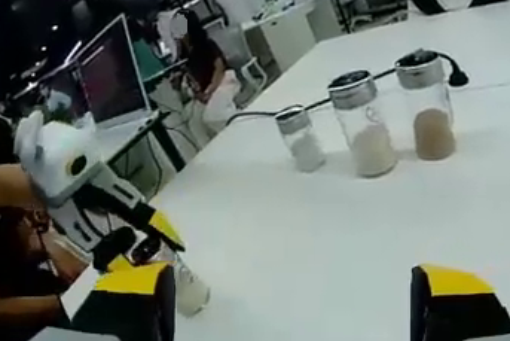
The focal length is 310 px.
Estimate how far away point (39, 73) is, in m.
3.837
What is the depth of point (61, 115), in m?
2.442
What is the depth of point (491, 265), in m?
0.203
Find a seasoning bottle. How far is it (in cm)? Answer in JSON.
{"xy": [353, 91], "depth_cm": 33.0}
